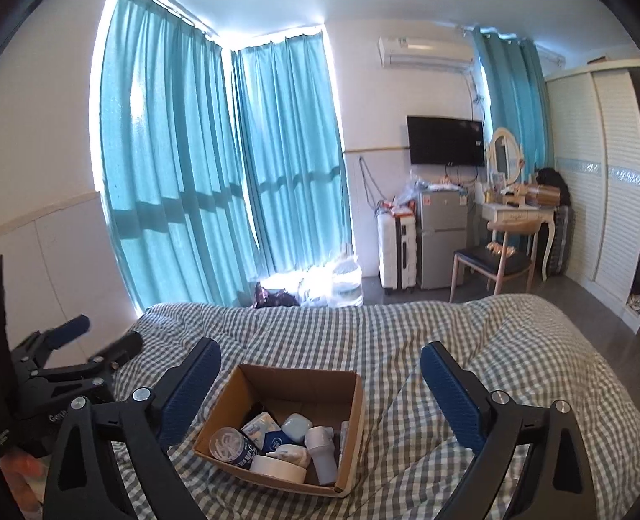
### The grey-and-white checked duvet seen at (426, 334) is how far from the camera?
~542 mm

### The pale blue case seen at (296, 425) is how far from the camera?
~373 mm

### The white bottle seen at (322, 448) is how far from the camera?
~315 mm

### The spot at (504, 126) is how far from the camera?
~1733 mm

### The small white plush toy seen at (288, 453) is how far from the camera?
~296 mm

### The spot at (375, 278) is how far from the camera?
~2353 mm

